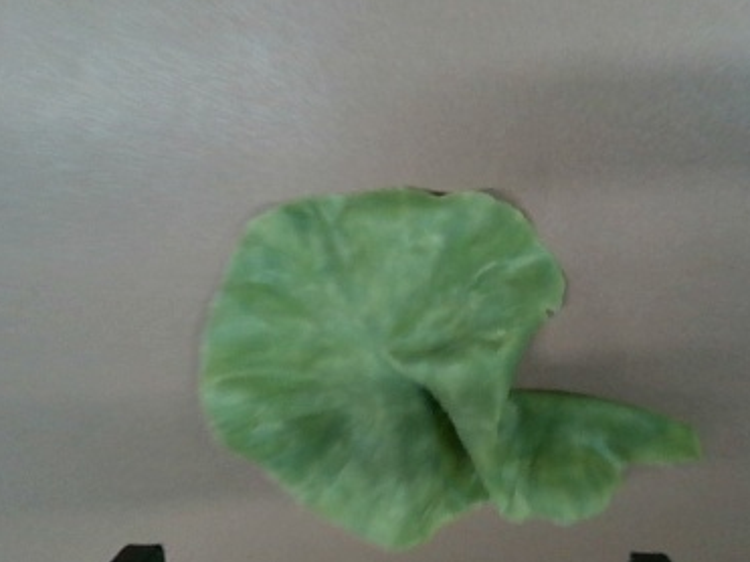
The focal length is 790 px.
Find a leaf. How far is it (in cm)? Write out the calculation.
Pixel: (375, 316)
Opposite edges: (334, 521), (412, 190)
Apparent size = √((412 − 334)² + (521 − 190)²) = 340 px
Physical size ≈ 10.8 cm
Depth = focal length × physical size / apparent size = 790 × 10.8 / 340 = 25.1 cm
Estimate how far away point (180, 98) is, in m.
0.22
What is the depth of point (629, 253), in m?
0.23
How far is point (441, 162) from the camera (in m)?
0.23
